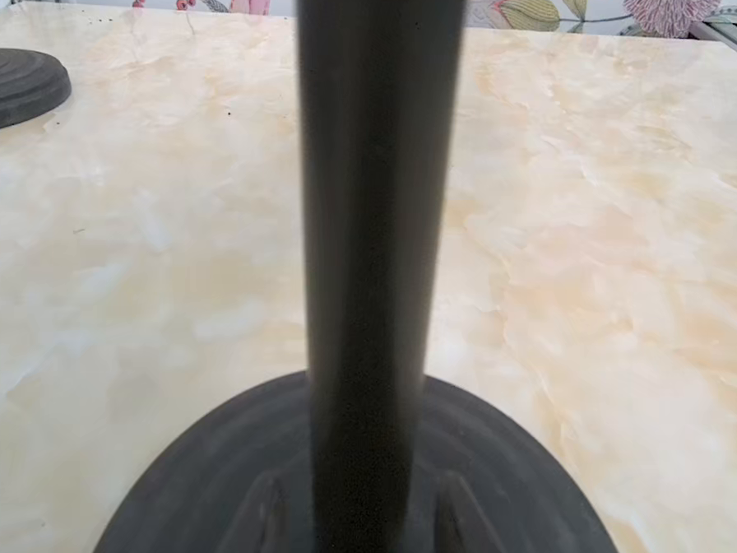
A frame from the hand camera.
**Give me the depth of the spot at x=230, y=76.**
It's roughly 0.389 m from the lens.

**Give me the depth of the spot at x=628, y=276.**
It's roughly 0.222 m from the lens.

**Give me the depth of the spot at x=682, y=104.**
It's roughly 0.366 m from the lens.

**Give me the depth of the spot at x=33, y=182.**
It's roughly 0.265 m from the lens.

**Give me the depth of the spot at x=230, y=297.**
It's roughly 0.205 m from the lens.

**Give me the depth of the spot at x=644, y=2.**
It's roughly 0.540 m from the lens.

